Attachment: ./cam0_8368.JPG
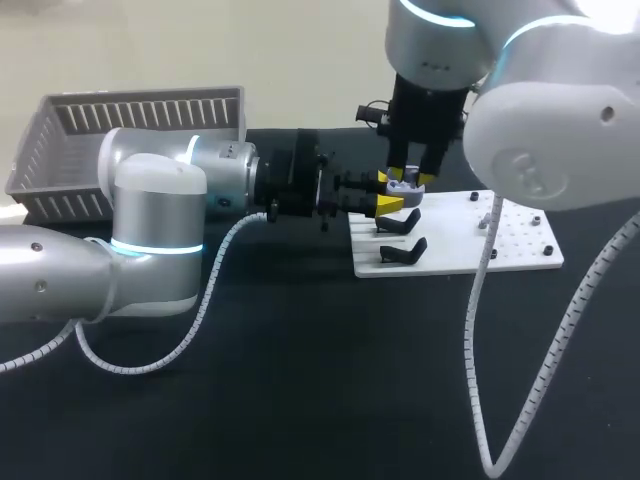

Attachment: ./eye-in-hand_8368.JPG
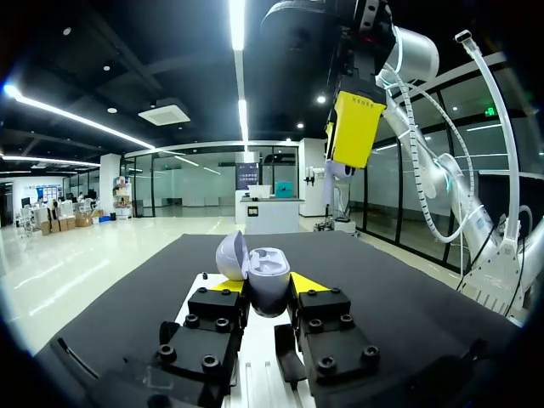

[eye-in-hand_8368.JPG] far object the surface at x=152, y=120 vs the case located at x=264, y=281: The surface at x=152, y=120.
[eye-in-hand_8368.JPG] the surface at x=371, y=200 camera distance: 11 ft.
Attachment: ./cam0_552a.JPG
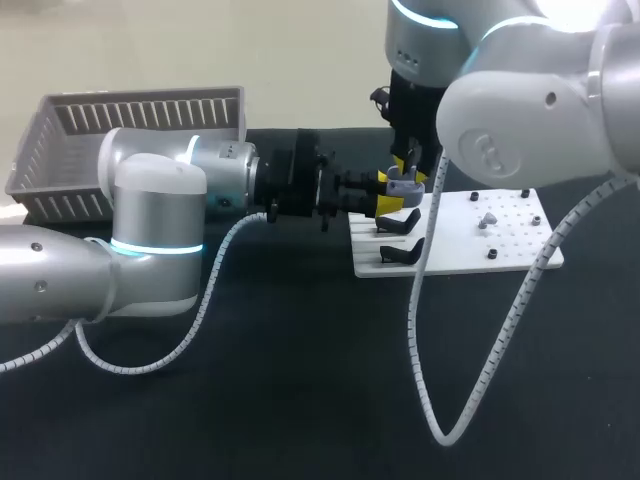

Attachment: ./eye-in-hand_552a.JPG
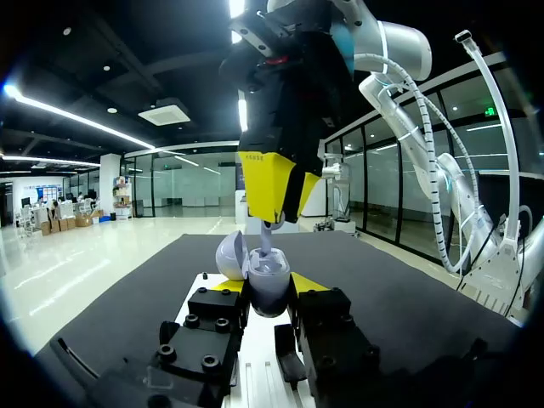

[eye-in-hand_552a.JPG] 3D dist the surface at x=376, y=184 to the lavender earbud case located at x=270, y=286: 12 ft.
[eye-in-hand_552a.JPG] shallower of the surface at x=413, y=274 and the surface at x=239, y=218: The surface at x=413, y=274.
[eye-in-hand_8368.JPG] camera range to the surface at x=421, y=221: 6 ft.
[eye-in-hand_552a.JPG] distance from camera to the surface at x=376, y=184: 10 ft.
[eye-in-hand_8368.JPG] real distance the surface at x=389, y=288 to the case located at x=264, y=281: 1 ft.
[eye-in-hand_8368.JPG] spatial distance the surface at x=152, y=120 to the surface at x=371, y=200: 16 ft.
